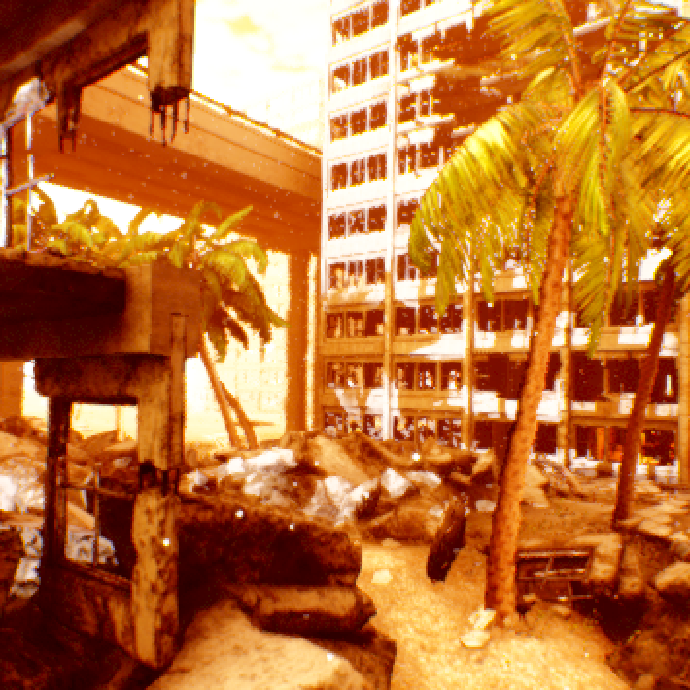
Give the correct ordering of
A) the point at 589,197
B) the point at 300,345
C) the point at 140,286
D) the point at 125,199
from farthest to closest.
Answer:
the point at 300,345, the point at 125,199, the point at 589,197, the point at 140,286

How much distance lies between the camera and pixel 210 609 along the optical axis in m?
5.92

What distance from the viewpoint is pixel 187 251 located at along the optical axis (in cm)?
2738

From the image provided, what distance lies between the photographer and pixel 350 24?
126 feet

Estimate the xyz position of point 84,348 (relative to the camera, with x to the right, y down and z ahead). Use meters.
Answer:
(-2.20, 0.05, 5.31)

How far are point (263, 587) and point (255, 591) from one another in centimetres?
22

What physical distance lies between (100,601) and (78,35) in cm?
513

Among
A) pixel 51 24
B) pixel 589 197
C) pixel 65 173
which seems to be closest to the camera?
pixel 589 197

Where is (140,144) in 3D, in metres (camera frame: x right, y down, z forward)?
(-10.74, -10.47, 33.55)

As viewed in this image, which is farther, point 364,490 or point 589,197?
point 364,490

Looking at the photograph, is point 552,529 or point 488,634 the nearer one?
point 488,634

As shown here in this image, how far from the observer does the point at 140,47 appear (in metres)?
5.42

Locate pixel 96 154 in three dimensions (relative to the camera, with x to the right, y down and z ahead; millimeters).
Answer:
(-13705, -10417, 35132)

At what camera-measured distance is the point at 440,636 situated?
27.2 ft

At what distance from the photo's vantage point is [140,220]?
4082 centimetres

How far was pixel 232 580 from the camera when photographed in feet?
20.8

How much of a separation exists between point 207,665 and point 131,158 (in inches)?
1391

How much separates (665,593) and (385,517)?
23.0ft

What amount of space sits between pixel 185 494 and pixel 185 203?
40459mm

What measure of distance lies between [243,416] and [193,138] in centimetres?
1576

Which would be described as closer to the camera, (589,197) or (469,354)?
(589,197)

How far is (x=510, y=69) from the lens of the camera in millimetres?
36855

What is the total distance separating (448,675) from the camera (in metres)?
7.37
